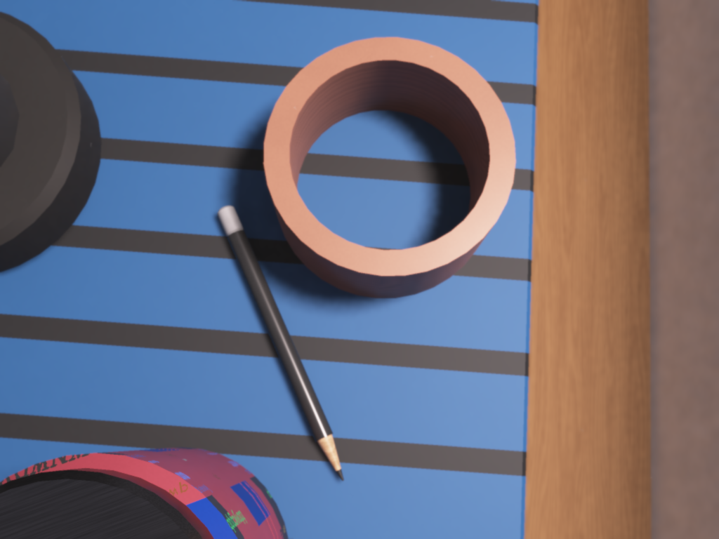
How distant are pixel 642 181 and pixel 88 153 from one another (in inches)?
32.39

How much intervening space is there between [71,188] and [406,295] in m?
0.14

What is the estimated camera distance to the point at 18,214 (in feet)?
0.99

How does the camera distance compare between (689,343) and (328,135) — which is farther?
(689,343)

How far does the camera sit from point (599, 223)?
0.98m

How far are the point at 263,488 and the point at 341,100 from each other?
0.16m

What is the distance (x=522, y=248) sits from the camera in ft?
1.11

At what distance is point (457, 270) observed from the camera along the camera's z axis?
13.08 inches

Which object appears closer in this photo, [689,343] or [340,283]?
[340,283]

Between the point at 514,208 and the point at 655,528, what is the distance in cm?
69.5

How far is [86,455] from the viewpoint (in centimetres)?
20.4

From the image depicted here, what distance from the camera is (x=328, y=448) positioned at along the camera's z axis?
314 millimetres

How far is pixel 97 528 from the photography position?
0.18 meters

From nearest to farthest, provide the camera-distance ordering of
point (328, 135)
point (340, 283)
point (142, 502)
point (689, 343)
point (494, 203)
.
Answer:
point (142, 502)
point (494, 203)
point (340, 283)
point (328, 135)
point (689, 343)

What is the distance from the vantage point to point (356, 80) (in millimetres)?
317

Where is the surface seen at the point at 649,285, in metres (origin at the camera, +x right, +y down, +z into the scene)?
(0.357, 0.019, 0.968)

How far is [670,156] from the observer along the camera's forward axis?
36.68 inches

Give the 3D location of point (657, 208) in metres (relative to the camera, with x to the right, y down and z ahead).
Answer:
(0.365, -0.074, 0.962)

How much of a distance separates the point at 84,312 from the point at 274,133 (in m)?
0.11

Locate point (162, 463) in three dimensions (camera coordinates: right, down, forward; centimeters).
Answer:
(-5.3, 5.3, 21.2)

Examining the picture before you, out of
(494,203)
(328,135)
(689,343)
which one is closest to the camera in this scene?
(494,203)

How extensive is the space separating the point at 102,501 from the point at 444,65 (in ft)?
0.67

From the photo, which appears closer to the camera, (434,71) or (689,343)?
(434,71)
